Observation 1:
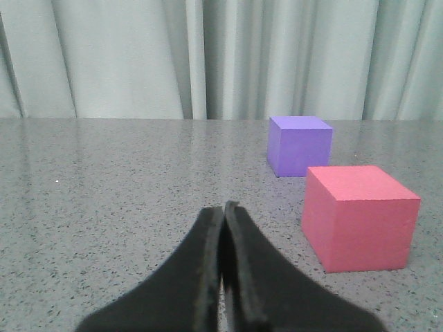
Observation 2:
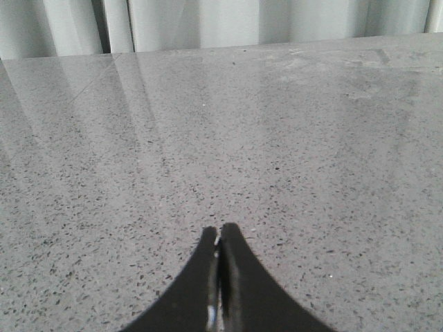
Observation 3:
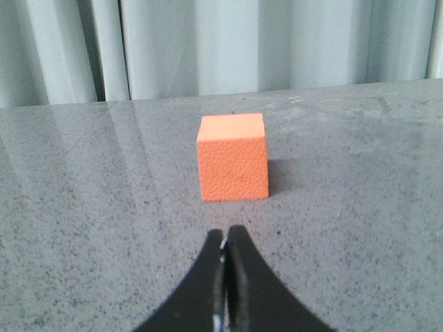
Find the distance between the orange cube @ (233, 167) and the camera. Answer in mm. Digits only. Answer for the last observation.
321
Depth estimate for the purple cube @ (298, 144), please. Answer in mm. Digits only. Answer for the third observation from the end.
391
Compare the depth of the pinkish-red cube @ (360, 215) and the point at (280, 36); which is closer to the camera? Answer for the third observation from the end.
pinkish-red cube @ (360, 215)
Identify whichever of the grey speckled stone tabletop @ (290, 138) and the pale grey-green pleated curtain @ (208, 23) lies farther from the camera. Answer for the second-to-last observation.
pale grey-green pleated curtain
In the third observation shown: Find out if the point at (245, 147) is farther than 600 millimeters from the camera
nope
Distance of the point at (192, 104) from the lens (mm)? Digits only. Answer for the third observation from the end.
657
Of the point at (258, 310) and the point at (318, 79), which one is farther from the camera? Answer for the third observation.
point at (318, 79)
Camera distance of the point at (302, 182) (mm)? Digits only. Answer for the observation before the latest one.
257
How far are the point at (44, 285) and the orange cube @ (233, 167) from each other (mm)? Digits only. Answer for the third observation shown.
165
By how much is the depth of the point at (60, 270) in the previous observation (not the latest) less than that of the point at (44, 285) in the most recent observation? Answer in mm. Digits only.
58
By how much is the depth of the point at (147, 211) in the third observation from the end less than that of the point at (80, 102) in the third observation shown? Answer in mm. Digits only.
352
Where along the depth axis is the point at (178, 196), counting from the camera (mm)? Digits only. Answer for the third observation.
352
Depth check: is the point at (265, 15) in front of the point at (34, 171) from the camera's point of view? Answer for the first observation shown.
nope
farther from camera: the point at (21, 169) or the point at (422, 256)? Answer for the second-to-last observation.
point at (21, 169)
